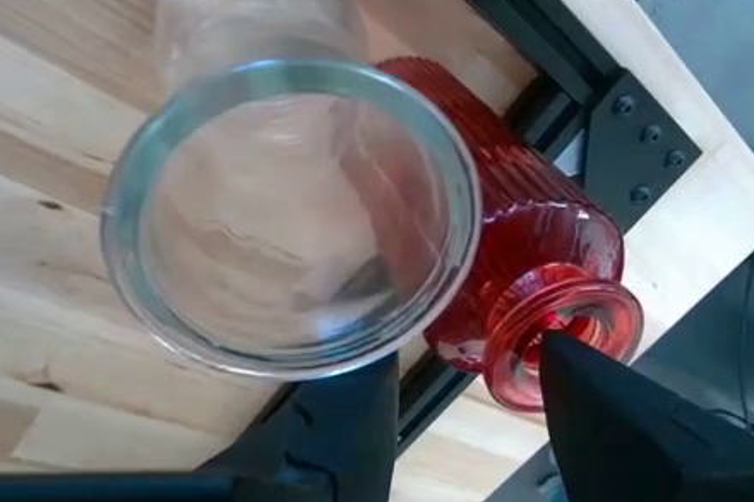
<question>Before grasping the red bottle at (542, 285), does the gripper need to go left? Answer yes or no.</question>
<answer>No.</answer>
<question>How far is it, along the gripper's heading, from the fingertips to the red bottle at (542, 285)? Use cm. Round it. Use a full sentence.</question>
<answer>Measured along the approach axis, the fingertips are short of the red bottle at (542, 285) by 1 centimetre.</answer>
